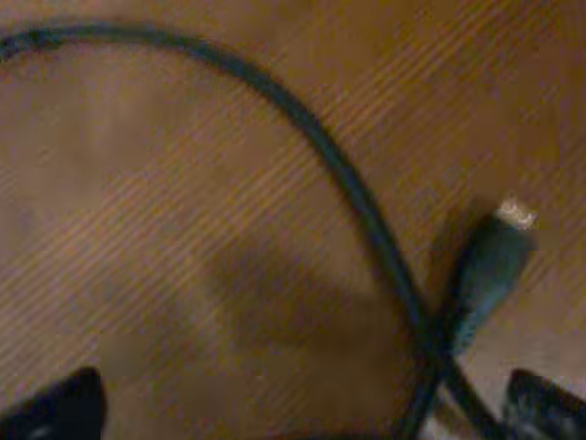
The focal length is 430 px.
sideways move needed to align with the plug located at [491, 267]? Give it in centimetres. Roughly is fine. Write numbers in words. -> Right five centimetres.
In the image seen by the wrist camera, must the arm shift upward or downward to aim at the plug located at [491, 267]? -> Up.
how much further forward from fingertips to the plug located at [491, 267]
Give it in centimetres. Roughly is fine. Write numbers in words. -> Four centimetres.
